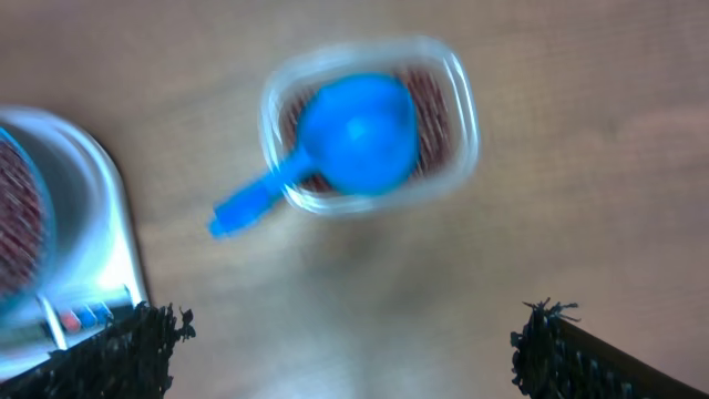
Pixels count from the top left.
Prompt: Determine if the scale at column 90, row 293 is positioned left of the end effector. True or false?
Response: True

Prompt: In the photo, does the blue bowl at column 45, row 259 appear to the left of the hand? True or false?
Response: True

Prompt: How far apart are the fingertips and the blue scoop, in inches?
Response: 6.1 inches

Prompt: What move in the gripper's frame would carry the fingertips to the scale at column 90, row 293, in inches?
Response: Left 9.1 inches; down 5.3 inches; forward 6.9 inches

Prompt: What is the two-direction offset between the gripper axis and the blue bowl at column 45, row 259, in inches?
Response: Left 7.8 inches; down 2.4 inches

